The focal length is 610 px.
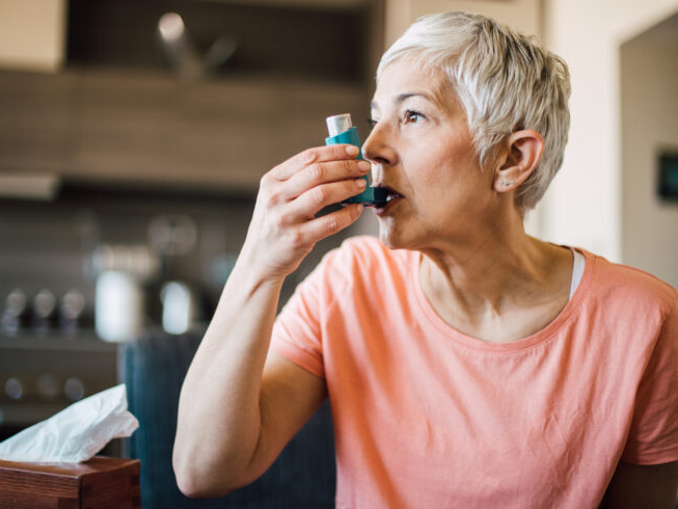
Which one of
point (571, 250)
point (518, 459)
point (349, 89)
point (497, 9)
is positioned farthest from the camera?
point (349, 89)

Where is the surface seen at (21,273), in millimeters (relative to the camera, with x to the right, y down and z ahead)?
(-1672, 101, 3212)

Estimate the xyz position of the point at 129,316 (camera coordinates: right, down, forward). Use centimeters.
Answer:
(-106, 31, 308)

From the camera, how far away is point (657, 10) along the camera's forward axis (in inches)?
82.3

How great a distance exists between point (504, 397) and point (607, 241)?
1589 mm

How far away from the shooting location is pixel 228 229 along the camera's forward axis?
3.46 metres

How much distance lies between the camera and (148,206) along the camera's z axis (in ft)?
11.1

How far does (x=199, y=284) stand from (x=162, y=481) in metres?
2.40

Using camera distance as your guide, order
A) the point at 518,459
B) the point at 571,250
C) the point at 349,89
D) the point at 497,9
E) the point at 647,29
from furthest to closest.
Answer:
the point at 349,89 > the point at 497,9 > the point at 647,29 > the point at 571,250 > the point at 518,459

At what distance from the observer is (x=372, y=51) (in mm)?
3283

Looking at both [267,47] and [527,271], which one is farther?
[267,47]

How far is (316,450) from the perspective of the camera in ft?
3.91

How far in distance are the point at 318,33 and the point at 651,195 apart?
215 cm

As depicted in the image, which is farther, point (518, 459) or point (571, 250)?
point (571, 250)

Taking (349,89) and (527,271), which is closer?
(527,271)

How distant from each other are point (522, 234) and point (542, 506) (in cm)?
45

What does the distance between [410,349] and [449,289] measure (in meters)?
0.13

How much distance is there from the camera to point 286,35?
142 inches

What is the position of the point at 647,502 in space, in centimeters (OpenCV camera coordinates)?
(51, 41, 102)

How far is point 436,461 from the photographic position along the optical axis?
0.97m

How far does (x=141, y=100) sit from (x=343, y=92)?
105 cm

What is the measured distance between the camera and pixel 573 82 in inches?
101

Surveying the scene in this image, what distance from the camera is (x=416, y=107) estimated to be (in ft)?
3.06
